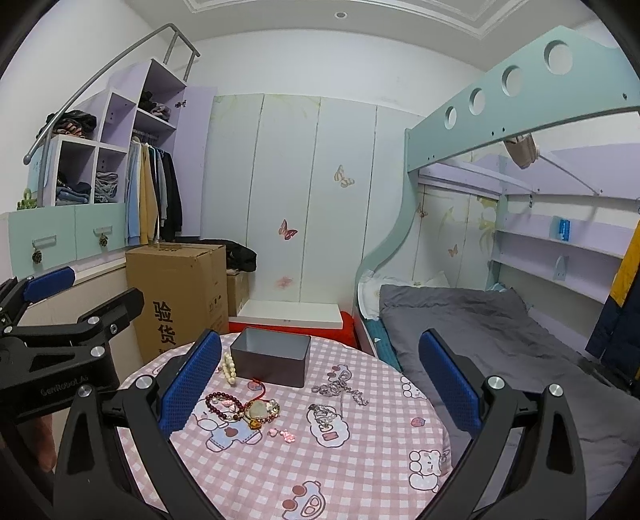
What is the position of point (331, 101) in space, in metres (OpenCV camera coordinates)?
(0.087, -1.110, 1.467)

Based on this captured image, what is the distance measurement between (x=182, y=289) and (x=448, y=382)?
42.39 inches

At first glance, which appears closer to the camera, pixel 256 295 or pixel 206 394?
pixel 206 394

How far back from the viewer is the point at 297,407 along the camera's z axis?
1.200 ft

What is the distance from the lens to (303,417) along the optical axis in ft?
1.132

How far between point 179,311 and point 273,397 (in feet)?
2.600

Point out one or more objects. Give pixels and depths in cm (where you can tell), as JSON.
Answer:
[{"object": "round table", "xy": [360, 480]}, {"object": "bed", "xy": [499, 340], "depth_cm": 92.0}, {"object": "carton", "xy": [180, 296], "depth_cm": 95.0}]

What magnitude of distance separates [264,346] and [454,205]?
1.678 meters

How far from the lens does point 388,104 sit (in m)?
1.483

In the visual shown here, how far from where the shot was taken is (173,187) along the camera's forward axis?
134.5 cm

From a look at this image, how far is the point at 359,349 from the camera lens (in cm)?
141.5

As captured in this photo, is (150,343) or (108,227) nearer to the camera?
(108,227)

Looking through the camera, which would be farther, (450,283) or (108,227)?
(450,283)

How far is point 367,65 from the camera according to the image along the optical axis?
4.650ft

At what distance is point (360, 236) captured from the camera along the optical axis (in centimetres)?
164.9

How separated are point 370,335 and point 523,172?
1652mm

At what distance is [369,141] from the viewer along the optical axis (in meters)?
1.525

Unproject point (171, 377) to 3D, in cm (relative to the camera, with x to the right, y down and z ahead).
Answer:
(-5.3, 4.2, 7.1)
